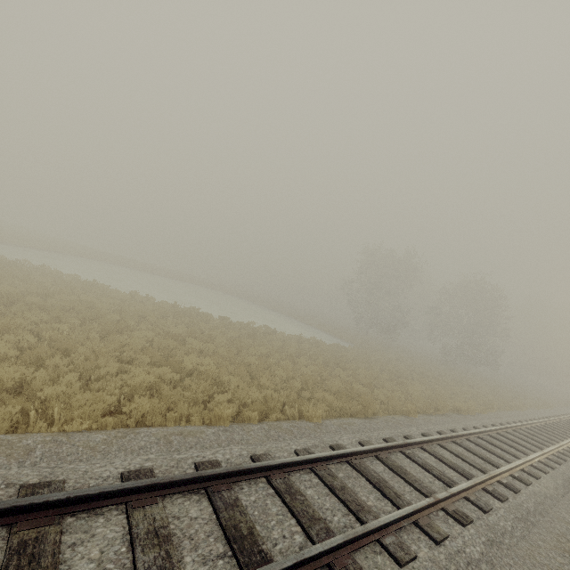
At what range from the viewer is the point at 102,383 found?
23.0 feet

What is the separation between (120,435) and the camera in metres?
5.04

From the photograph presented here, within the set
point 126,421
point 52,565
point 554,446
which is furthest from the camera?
point 554,446

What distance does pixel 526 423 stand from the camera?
14.5 meters

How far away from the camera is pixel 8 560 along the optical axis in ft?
8.63

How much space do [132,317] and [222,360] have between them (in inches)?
221

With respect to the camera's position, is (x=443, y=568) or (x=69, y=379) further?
(x=69, y=379)

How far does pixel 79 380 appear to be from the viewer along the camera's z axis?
745 cm

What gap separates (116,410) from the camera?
21.9 feet

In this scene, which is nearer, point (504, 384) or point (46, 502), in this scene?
point (46, 502)

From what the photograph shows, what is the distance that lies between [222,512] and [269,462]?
4.03ft

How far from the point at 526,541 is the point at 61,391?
10163mm

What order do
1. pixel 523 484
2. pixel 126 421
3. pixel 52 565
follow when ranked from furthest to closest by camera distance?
pixel 523 484, pixel 126 421, pixel 52 565

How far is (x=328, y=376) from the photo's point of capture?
1373 cm

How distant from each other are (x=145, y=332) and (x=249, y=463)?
8527mm

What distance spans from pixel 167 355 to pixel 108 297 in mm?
8467

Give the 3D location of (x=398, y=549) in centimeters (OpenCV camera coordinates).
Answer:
(166, 385, 416)

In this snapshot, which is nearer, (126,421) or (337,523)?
(337,523)

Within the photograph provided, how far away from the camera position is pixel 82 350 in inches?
329

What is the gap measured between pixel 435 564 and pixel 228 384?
21.2 feet
